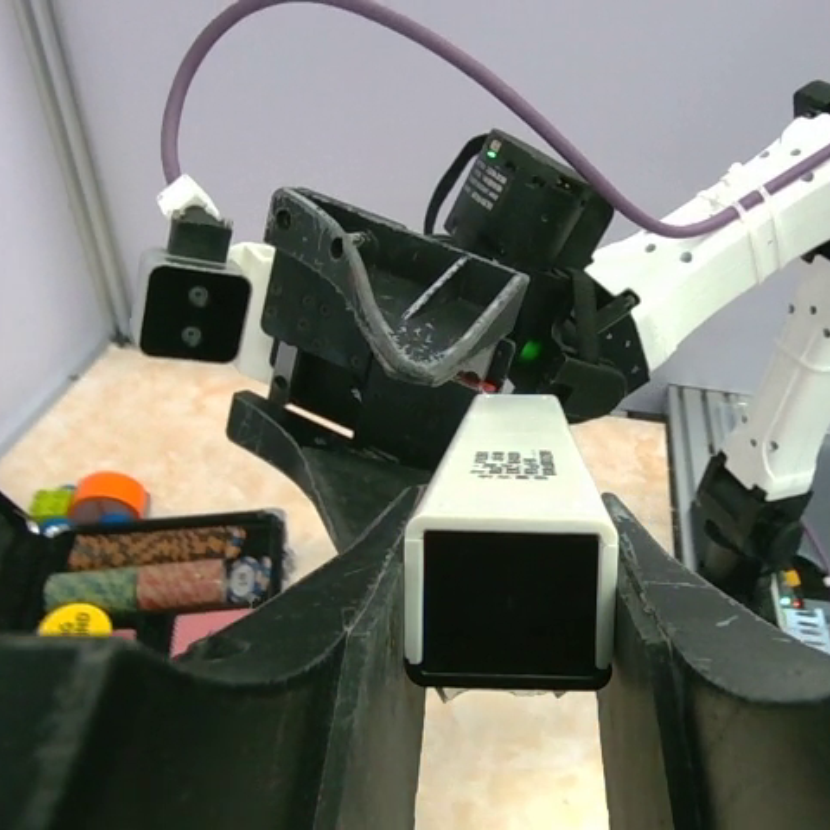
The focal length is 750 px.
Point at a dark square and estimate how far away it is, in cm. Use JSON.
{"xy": [509, 580], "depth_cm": 10.3}
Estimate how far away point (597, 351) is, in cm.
38.8
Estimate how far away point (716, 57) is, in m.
0.723
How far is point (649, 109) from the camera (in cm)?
76.1
